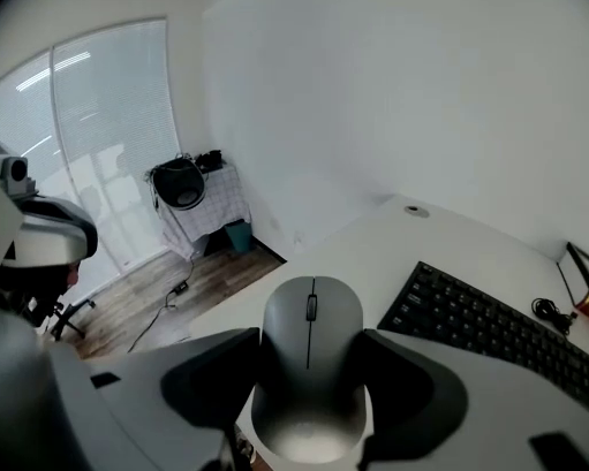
Operator: The point at <254, 317> — depth in centimeters? No need to be exact. Just the number.
Robot: 19
Operator: I need to know if the grey mouse at <310, 316> is closer than 20 centimeters to the camera.
Robot: Yes.
Operator: Find the real distance, not the image one, between the grey mouse at <310, 316> and the point at <462, 274>. Give it in centimeters. No need to be exact. Just the number.
Robot: 27
Operator: So how far away from us is the point at <296, 145> in this picture in centimeters? No need to be exact. Just the number.
Robot: 76
Operator: Next, the distance between the point at <408, 294> and the point at <296, 145>. Give it in centimeters. No need to be exact. Just the number.
Robot: 77
